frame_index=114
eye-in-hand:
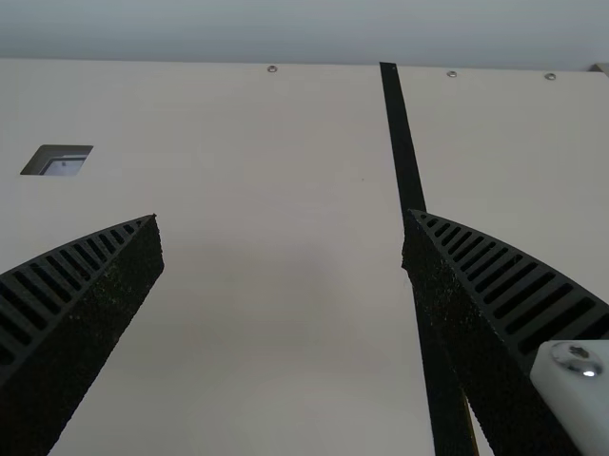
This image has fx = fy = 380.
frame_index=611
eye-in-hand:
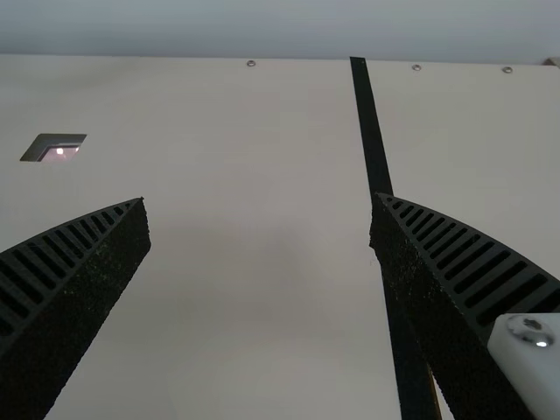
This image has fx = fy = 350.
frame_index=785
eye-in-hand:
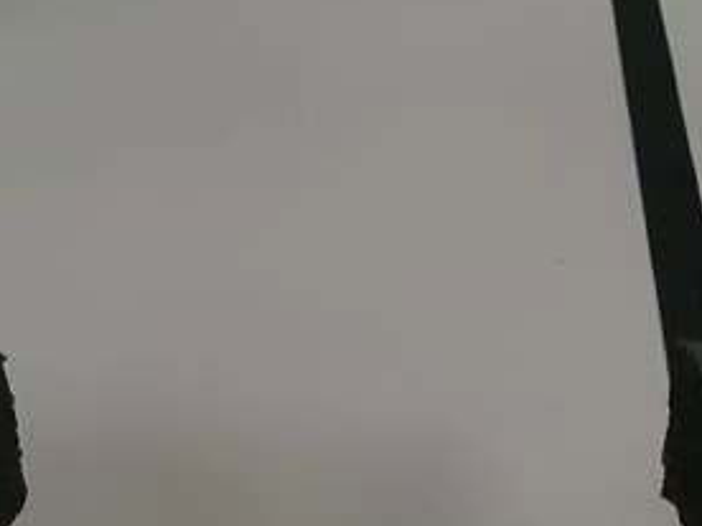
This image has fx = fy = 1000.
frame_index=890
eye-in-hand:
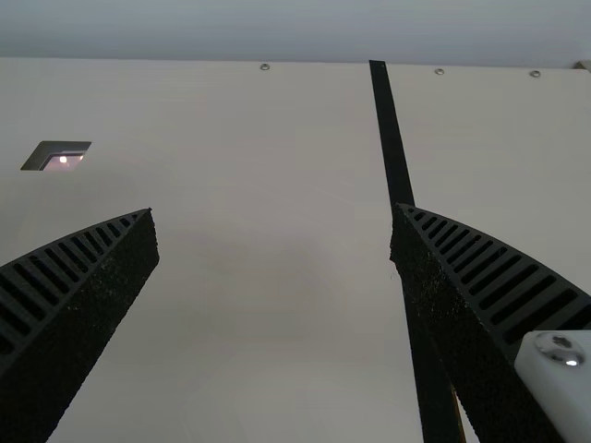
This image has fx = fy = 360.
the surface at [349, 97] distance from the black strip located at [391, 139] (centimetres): 9.8
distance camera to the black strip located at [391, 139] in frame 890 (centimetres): 43.8
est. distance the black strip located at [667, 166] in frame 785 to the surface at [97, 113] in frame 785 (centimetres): 25.9
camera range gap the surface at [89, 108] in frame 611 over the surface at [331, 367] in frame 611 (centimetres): 19.9
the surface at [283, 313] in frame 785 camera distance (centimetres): 38.4
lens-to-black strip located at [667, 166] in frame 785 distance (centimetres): 44.0
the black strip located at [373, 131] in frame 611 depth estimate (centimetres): 43.8
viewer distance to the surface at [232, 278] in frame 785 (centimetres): 39.8
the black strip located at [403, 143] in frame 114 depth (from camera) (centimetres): 43.8
